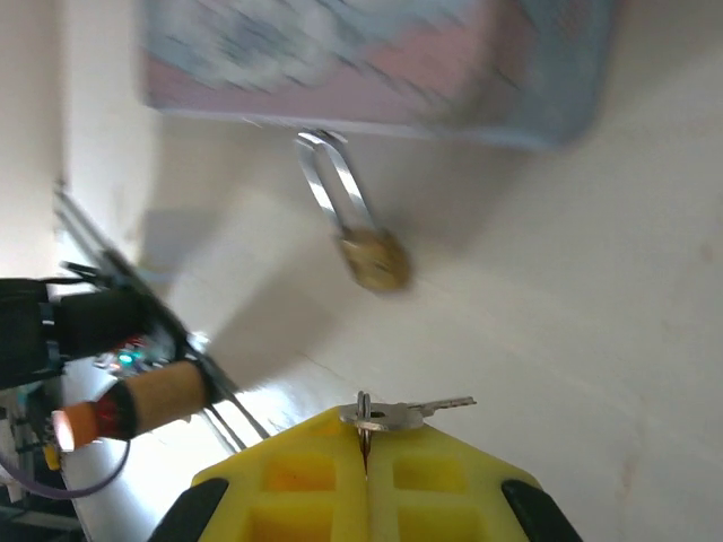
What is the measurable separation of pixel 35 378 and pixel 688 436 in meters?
0.43

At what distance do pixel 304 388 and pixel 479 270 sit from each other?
0.14 metres

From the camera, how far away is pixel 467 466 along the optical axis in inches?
2.64

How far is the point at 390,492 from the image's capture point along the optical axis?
6.1 centimetres

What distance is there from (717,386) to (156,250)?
0.40m

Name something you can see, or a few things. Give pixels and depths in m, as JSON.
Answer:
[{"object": "padlock", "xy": [373, 258], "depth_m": 0.184}, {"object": "key", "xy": [407, 411], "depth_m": 0.087}]

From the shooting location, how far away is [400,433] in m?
0.08

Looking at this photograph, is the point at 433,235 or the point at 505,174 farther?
the point at 433,235

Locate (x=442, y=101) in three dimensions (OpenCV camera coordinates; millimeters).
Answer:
(17, -34, 89)

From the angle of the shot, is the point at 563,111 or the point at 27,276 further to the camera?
the point at 27,276

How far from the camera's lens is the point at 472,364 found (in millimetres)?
177

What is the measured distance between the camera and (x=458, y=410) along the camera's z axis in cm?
18.5

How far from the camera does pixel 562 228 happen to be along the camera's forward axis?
147 mm

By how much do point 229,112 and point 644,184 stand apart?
13.1 cm

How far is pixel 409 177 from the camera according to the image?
0.19 meters

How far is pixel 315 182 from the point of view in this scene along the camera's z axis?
0.23m

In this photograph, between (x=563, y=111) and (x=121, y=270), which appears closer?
(x=563, y=111)

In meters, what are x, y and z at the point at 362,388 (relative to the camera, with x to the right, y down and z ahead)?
(0.002, 0.061, 0.225)
